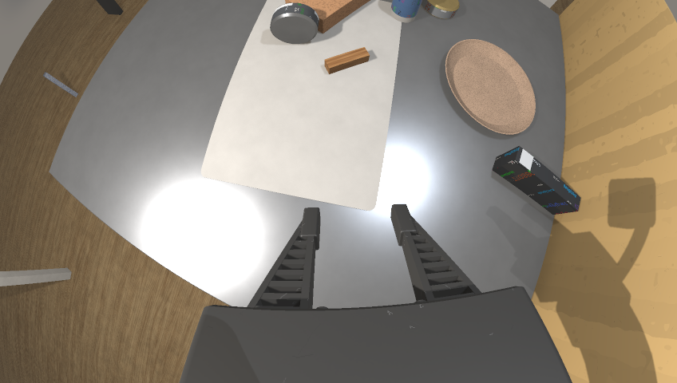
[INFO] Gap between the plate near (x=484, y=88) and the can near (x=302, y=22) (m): 0.240 metres
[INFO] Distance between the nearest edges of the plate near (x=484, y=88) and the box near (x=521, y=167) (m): 0.038 metres
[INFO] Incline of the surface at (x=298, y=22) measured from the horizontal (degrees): 90°
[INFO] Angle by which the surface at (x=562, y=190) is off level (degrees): 1°
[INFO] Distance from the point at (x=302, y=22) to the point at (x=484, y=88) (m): 0.366 metres
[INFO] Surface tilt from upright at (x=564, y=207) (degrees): 0°
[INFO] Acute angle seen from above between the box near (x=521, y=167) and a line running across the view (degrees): 29°
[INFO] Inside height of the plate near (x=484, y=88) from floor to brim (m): 0.021 metres
